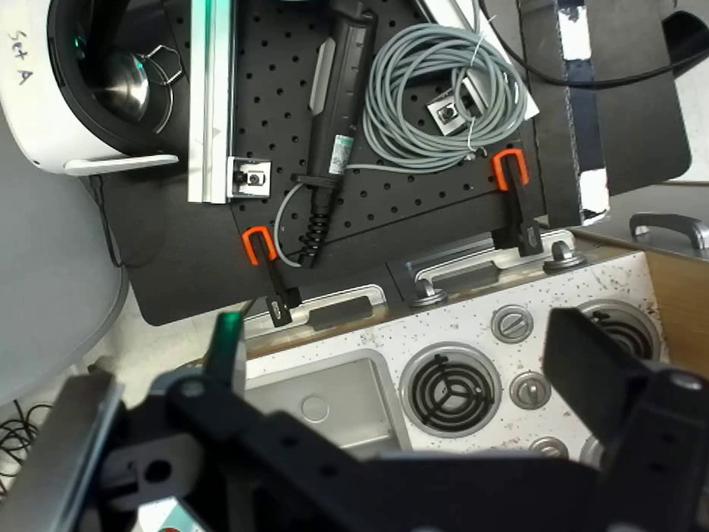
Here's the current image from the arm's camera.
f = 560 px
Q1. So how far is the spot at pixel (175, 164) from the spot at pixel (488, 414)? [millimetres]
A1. ~514 millimetres

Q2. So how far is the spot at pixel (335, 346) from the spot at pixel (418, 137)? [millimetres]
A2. ~322 millimetres

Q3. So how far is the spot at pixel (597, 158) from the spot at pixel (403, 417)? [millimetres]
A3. ~409 millimetres

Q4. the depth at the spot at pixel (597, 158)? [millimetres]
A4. 578 millimetres.

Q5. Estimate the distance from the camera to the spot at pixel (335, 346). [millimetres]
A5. 758 millimetres or so.

